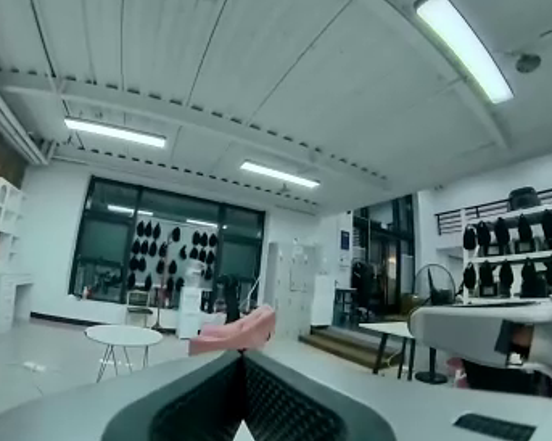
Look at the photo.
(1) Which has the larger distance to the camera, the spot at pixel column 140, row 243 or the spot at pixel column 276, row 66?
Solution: The spot at pixel column 140, row 243
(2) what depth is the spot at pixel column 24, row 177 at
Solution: 2.75 m
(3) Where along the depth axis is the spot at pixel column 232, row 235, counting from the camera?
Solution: 4.85 m
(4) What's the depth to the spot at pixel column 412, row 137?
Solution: 2.80 m
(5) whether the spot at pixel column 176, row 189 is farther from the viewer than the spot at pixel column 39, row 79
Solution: Yes
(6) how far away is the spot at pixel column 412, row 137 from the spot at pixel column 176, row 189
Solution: 3.92 m
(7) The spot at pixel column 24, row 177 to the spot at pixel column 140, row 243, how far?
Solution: 2.36 m
